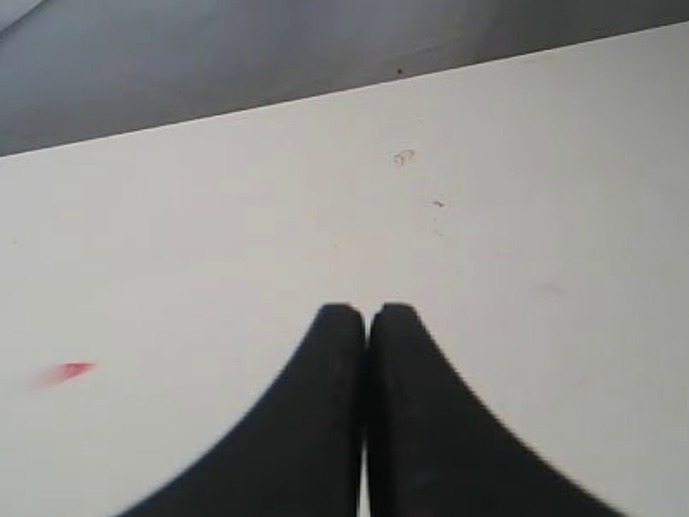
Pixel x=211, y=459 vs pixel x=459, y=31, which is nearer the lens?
pixel x=211, y=459

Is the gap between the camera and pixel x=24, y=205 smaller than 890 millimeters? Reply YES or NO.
YES

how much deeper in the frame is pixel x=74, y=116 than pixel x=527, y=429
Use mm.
593

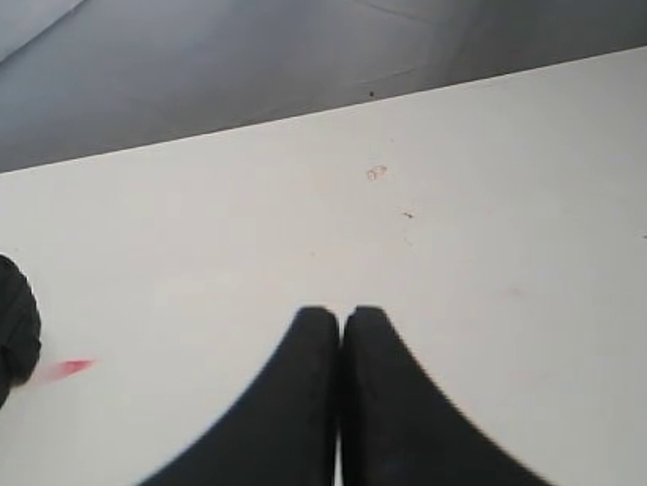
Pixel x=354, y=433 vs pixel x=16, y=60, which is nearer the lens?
pixel x=354, y=433

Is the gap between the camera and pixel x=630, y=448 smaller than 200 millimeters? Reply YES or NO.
NO

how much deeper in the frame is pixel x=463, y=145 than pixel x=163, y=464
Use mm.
210

